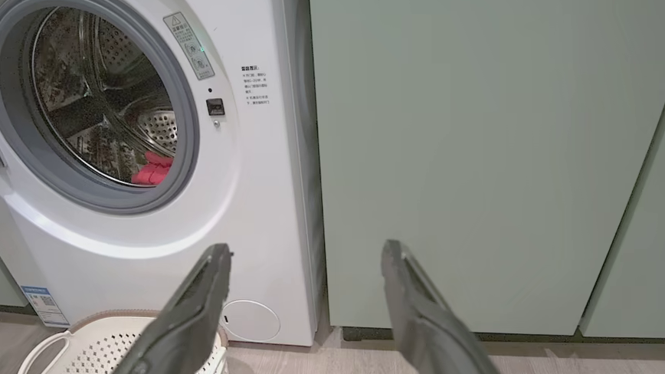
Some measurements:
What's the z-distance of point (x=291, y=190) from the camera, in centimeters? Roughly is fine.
53 cm
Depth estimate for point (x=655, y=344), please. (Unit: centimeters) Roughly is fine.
72 cm
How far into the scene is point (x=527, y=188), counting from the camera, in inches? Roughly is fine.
20 in
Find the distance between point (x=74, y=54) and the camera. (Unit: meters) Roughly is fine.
0.73 m
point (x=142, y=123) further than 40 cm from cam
yes
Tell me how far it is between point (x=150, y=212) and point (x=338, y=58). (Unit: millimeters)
396 mm
